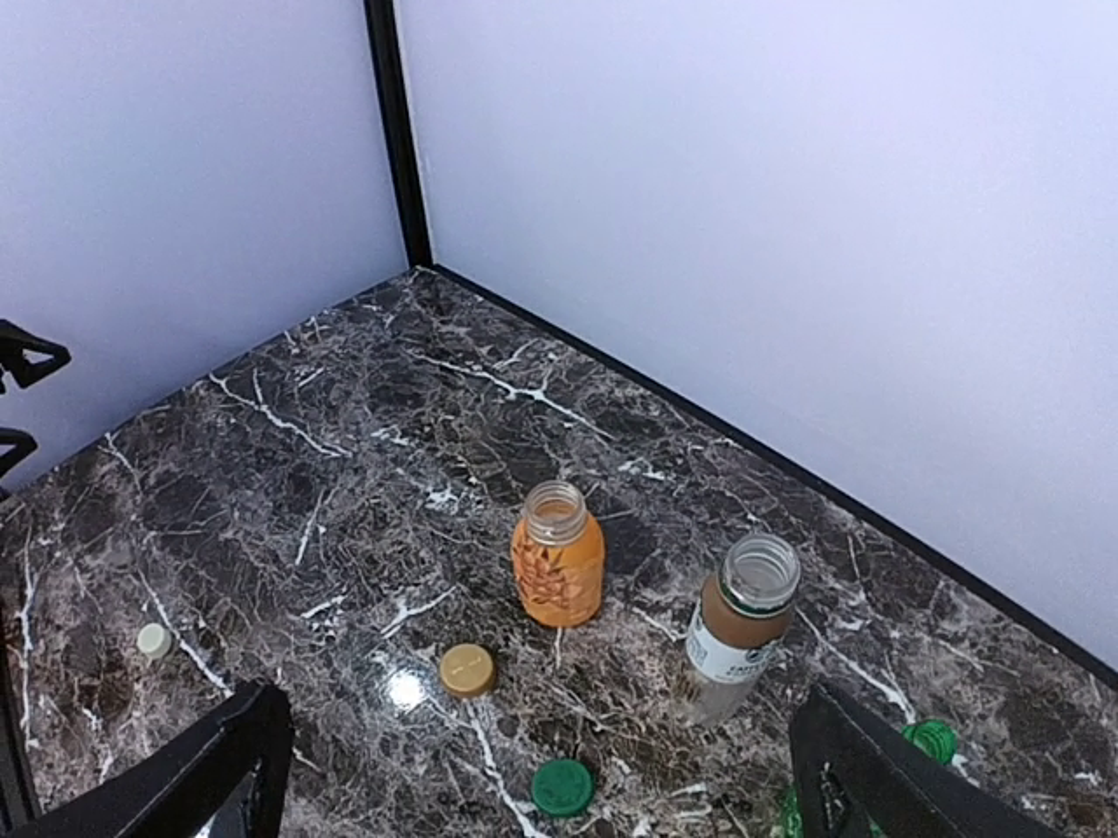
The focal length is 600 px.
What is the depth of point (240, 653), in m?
0.413
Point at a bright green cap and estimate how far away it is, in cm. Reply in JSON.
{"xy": [561, 784], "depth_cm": 33.2}
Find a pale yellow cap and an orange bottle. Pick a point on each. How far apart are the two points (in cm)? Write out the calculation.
Pale yellow cap: at (152, 641), depth ≈ 40.7 cm
Orange bottle: at (556, 540), depth ≈ 36.9 cm
Difference across the image ≈ 35.5 cm
Depth difference = 40.7 - 36.9 = 3.8 cm
Straight-line distance = √(difference across the image² + depth difference²) = √(35.5² + 3.8²) = 35.7 cm
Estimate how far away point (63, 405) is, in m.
0.604
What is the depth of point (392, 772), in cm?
34.8
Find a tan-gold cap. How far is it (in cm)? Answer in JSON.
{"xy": [467, 673], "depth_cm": 39.4}
